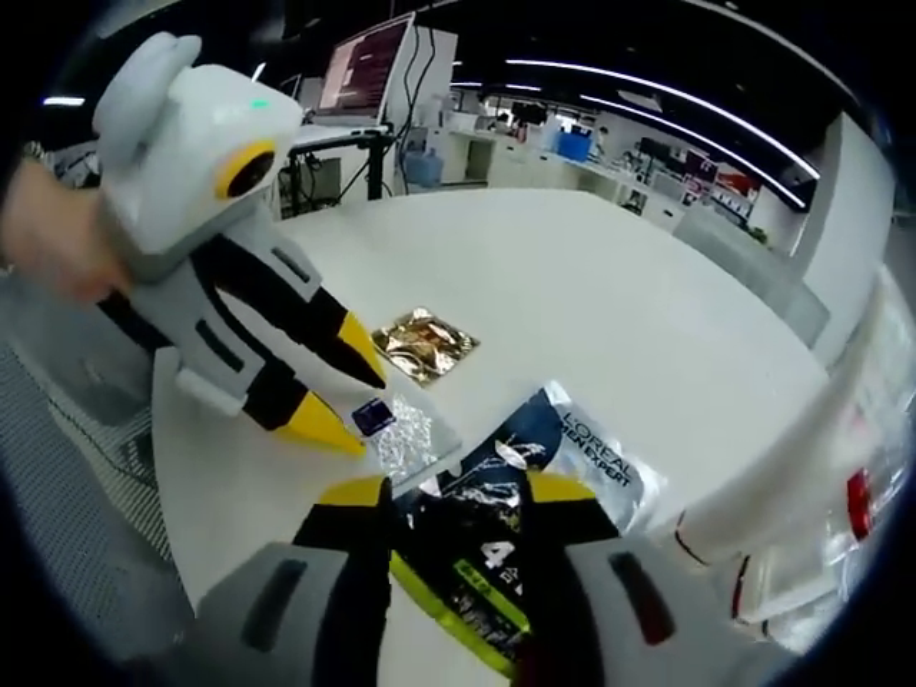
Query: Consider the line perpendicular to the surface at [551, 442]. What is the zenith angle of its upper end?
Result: about 1°
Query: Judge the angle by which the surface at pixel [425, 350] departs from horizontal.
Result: about 0°
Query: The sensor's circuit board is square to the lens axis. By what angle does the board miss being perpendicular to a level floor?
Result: about 42°
